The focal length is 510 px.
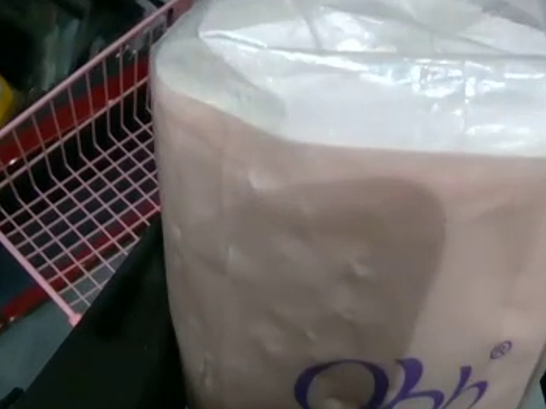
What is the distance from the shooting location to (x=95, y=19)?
90.6cm

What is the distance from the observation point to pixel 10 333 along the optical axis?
1.154 m

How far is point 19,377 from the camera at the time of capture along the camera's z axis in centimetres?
112.7

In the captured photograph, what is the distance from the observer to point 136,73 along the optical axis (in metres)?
0.907

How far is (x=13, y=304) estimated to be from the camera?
1.131m

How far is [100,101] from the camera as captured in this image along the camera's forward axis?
0.896m

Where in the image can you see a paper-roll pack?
(395,240)

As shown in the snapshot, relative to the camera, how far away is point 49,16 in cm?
89.4
